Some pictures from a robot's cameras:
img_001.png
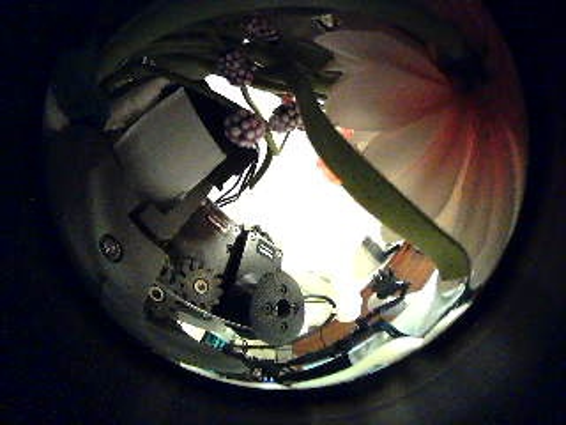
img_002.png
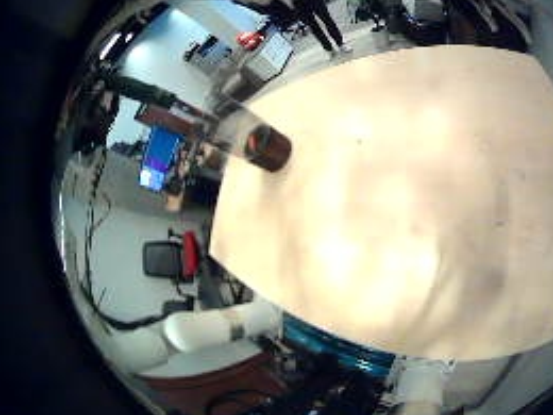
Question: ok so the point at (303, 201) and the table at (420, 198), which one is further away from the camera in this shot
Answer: the point at (303, 201)

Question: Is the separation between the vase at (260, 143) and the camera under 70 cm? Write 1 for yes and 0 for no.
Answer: 1

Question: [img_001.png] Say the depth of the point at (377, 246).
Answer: around 96.6 cm

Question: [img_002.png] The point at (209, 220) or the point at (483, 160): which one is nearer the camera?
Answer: the point at (483, 160)

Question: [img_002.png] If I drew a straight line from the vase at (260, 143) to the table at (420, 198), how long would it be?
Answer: around 36.6 cm

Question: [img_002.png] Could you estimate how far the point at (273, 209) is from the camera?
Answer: around 45.6 cm

